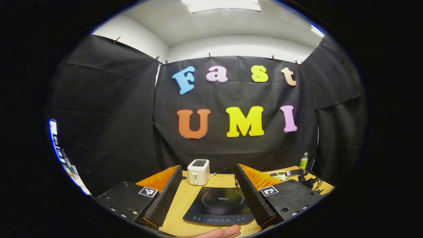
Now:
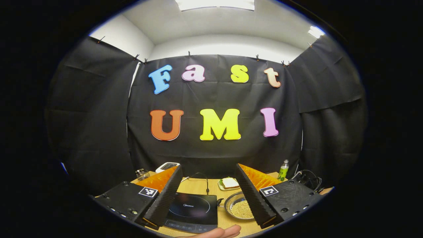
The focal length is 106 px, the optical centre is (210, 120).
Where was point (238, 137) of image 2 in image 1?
[262, 133]
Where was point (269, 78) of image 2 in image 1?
[286, 77]
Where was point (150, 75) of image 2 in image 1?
[173, 76]
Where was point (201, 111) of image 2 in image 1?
[227, 110]
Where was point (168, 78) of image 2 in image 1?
[192, 79]
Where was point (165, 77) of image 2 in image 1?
[189, 78]
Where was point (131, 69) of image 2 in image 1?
[153, 71]
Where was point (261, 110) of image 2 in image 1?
[280, 108]
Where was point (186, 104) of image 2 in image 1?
[212, 103]
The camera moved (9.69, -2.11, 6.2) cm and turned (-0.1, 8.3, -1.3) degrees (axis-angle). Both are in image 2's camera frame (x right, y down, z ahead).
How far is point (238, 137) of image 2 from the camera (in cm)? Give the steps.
In image 1: (262, 133)
Lens distortion: too large to triangulate
Depth by eye ~ 83.0 cm
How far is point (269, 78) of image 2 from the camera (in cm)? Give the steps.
In image 1: (286, 77)
Lens distortion: too large to triangulate
Depth by eye ~ 94.4 cm
